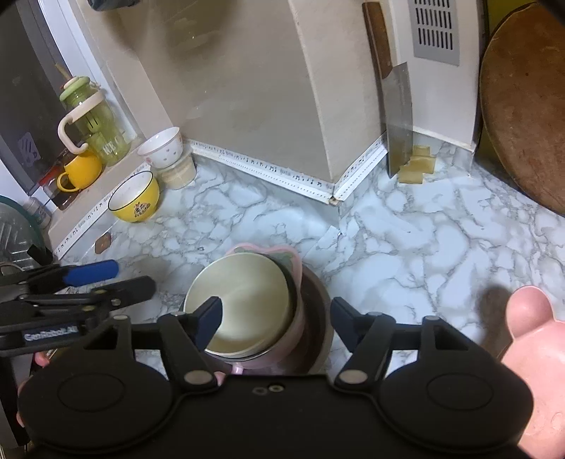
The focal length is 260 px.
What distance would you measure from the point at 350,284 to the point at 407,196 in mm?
192

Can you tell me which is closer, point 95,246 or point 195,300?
point 195,300

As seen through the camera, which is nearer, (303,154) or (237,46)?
(237,46)

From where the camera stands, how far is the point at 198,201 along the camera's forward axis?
537 millimetres

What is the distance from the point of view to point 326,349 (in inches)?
9.34

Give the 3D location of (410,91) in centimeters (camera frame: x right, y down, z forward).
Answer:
(22.8, -25.5, 35.8)

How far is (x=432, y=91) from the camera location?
1.115ft

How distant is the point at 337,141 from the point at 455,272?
0.24 m

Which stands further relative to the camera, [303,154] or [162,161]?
[162,161]

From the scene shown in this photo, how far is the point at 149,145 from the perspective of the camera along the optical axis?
0.55m

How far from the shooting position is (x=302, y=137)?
31.9 centimetres

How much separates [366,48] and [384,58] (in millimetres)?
30

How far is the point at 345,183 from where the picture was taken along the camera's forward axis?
36.3 cm

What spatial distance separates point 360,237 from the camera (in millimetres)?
373

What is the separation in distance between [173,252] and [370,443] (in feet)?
1.55

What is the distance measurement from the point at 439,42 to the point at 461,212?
278 millimetres

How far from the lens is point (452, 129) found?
0.36 metres

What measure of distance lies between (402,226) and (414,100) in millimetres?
240

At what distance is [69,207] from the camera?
0.49 m

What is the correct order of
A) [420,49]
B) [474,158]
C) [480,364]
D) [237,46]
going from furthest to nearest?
[474,158], [420,49], [237,46], [480,364]

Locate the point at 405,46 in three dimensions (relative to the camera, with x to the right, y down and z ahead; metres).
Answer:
(0.211, -0.321, 0.308)

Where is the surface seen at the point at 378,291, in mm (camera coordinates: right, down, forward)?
(128, 65, 313)

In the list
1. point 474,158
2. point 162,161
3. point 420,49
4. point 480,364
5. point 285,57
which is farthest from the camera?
point 162,161
